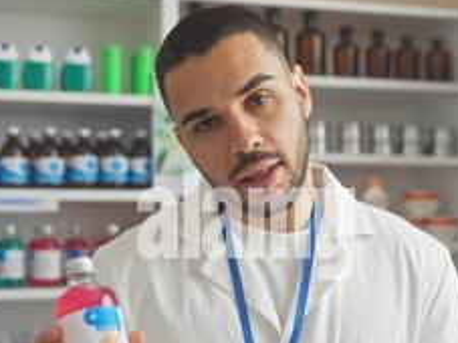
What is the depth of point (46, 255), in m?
2.303
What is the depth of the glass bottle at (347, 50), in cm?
252.9
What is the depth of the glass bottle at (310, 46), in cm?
248.2
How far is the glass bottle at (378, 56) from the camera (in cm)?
257.6
